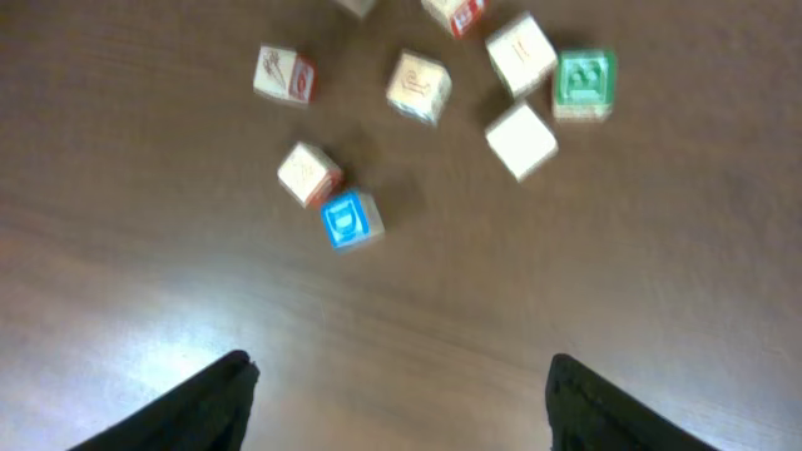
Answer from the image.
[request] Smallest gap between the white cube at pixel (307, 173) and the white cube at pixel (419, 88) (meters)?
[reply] 0.057 metres
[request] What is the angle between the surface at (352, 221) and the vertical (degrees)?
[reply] 88°
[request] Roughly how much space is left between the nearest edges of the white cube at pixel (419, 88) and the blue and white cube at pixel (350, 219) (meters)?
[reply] 0.059 metres
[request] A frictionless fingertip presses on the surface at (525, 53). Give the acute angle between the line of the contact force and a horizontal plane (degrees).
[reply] 89°
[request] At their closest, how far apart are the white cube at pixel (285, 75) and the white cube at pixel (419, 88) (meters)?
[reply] 0.070 metres
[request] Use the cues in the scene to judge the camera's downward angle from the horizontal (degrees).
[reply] 73°
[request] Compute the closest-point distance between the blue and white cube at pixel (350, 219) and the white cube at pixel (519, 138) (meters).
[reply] 0.087 metres
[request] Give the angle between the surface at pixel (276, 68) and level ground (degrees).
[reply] 1°
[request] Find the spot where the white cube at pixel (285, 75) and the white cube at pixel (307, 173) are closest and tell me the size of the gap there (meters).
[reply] 0.033 metres
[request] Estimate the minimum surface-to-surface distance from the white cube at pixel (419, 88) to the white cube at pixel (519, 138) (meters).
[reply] 0.037 metres
